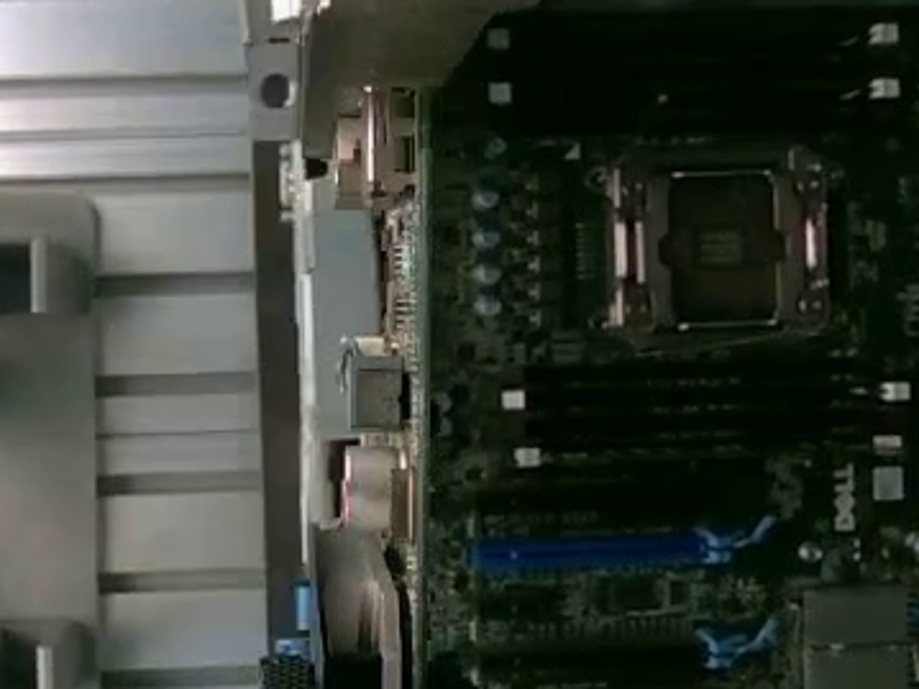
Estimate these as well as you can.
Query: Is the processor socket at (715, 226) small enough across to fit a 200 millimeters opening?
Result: yes
